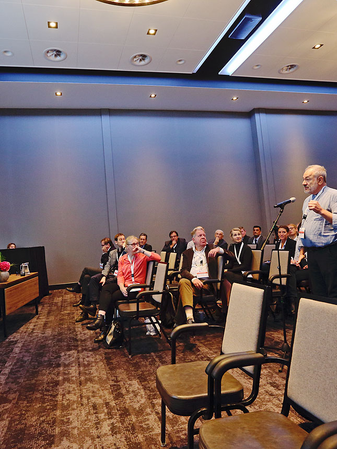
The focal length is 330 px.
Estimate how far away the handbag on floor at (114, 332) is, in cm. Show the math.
Edge pixels: (115, 319), (115, 348)
Actual span ≈ 30.9 cm
Span in the image = 348 − 319 = 29 px
Distance from the camera = focal length × actual span ÷ span in the image = 330 × 30.9 ÷ 29 = 351.6 cm
